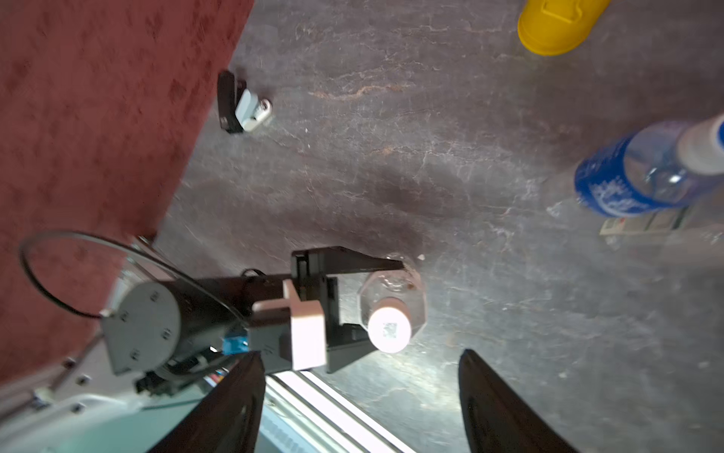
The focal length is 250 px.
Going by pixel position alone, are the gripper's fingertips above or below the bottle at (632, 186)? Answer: below
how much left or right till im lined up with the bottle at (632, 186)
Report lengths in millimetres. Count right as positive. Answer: 207
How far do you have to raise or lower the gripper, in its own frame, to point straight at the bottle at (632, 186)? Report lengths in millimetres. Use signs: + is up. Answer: 24
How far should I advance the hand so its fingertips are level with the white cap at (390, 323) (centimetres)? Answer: 6.4
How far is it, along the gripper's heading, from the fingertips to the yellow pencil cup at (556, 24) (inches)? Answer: 12.7
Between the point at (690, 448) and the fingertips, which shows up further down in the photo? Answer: the point at (690, 448)
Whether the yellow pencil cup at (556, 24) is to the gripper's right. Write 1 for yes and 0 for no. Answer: 1
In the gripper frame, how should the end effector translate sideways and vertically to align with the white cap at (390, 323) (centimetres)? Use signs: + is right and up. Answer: [2.1, -4.7]
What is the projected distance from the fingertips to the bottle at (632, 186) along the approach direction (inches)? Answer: 4.8
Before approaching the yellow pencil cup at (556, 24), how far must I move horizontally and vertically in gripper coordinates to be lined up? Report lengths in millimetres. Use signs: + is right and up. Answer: [244, 152]
